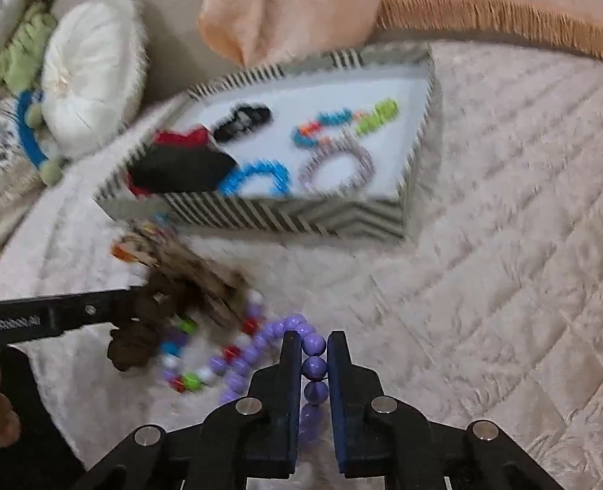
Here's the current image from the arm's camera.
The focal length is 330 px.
In camera coordinates, the spot at (x=273, y=325) has a depth of 0.16 m.
In this image, the depth of the spot at (x=474, y=21) is roughly 0.31 m.
A string stretched from the spot at (x=278, y=417) to the spot at (x=361, y=232) would measure 0.13 m.
Between the spot at (x=189, y=24) and the spot at (x=361, y=232), the greater distance from the camera belongs to the spot at (x=189, y=24).
